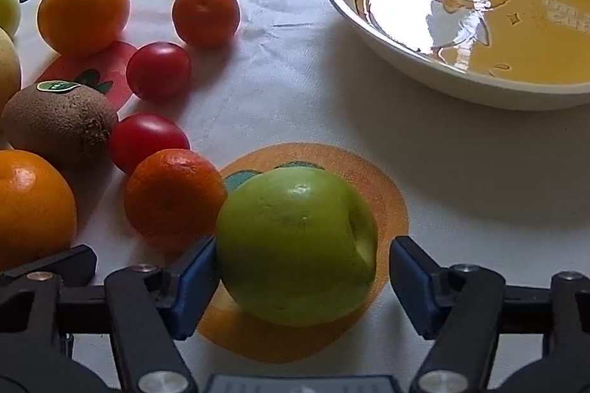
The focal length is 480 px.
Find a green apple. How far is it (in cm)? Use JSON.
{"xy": [296, 234], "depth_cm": 12.0}
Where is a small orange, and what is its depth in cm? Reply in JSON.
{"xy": [8, 208], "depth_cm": 14.9}
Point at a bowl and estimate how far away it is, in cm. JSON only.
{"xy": [495, 4], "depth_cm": 25.7}
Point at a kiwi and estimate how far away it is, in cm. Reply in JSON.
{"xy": [62, 122], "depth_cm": 18.8}
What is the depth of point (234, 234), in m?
0.126
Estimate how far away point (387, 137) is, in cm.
21.0
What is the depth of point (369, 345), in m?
0.154
